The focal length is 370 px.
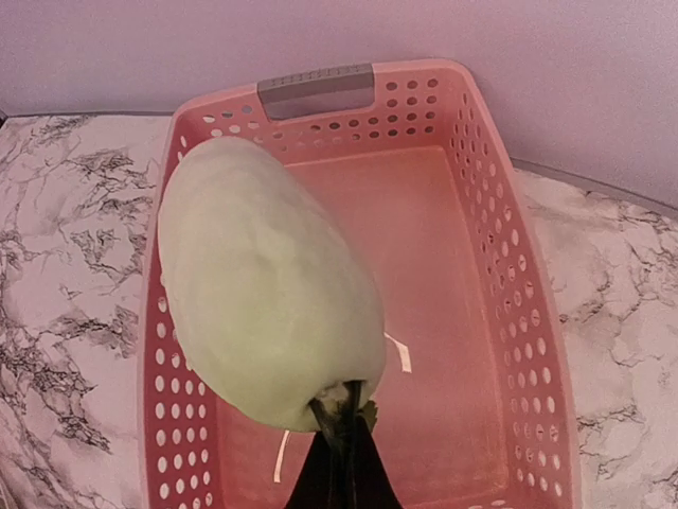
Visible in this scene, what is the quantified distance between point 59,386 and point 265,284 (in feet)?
0.985

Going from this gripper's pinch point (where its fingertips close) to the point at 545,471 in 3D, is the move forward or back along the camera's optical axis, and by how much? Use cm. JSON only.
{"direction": "forward", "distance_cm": 4.7}

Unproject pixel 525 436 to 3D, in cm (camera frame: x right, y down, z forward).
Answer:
(11.1, 10.4, 16.8)

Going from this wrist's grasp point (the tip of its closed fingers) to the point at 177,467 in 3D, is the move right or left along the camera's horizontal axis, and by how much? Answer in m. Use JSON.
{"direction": "left", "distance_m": 0.086}

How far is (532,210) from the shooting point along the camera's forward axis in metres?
0.258

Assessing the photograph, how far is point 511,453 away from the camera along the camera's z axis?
0.186 metres

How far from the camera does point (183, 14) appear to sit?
9.59 inches

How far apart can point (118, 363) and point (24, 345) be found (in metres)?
0.138

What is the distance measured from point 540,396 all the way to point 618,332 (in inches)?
4.86

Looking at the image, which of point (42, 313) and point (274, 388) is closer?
point (274, 388)

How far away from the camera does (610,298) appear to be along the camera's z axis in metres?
0.221

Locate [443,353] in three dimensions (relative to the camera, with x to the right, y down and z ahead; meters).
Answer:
(0.074, 0.067, 0.226)

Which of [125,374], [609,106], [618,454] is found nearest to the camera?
[618,454]

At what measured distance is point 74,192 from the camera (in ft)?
1.108

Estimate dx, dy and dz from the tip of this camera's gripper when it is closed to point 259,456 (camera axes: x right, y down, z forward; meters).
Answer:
(-0.048, 0.084, 0.120)

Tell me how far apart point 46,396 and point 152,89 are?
0.332 metres

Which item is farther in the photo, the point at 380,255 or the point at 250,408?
the point at 380,255

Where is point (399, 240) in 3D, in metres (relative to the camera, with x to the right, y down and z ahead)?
(0.050, -0.008, 0.261)

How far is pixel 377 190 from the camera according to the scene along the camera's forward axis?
27.9cm

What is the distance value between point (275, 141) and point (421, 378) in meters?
0.202

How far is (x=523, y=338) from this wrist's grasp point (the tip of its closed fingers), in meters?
0.133

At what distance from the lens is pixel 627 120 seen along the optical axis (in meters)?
0.204

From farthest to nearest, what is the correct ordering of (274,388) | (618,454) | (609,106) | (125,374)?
(125,374) → (609,106) → (618,454) → (274,388)

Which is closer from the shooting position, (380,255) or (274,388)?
(274,388)

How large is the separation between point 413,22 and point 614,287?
0.246 meters

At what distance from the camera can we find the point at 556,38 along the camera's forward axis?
178 millimetres

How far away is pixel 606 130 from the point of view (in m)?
0.223
